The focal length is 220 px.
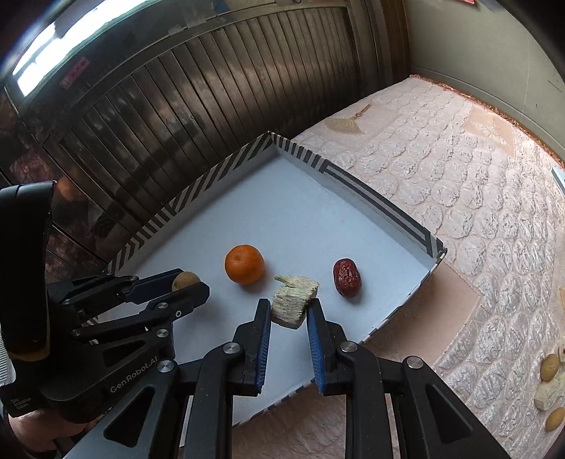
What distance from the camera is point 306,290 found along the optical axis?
0.12 metres

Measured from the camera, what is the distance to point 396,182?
0.19 meters

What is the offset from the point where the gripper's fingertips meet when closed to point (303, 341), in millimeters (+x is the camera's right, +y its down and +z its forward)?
(13, 29, 19)

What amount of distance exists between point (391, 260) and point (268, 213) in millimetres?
125

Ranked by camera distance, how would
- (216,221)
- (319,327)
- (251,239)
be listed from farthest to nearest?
(216,221), (251,239), (319,327)

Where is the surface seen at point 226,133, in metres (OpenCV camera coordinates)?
(-0.098, -0.202, 0.325)

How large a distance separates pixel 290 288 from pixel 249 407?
10.3 centimetres

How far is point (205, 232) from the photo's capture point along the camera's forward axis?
0.23 m

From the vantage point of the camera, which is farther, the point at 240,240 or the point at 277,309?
the point at 240,240

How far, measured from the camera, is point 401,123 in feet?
0.79

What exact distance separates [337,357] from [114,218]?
0.35m

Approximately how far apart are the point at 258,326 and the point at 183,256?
16.3 cm

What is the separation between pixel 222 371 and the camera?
6.6 centimetres

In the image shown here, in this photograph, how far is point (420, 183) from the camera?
0.18m

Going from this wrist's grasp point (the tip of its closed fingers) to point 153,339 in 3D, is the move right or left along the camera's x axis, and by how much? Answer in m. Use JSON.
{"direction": "left", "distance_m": 0.068}

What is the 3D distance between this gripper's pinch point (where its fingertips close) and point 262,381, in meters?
0.06

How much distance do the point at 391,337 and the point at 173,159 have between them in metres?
0.36

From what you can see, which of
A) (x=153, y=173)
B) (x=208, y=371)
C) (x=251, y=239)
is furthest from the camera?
(x=153, y=173)

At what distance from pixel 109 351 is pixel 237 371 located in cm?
6.7

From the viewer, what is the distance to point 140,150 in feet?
0.80

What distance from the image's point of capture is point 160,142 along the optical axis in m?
0.26

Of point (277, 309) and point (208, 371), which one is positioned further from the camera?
point (277, 309)

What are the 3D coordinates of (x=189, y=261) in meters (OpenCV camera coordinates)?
(-0.101, 0.011, 0.216)

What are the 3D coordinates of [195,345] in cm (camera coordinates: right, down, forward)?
(-7.9, 8.4, 16.8)

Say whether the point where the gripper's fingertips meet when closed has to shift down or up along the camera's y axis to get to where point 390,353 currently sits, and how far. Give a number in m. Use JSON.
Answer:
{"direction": "down", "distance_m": 0.035}

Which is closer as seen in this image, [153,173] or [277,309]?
[277,309]

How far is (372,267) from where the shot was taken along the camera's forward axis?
6.28 inches
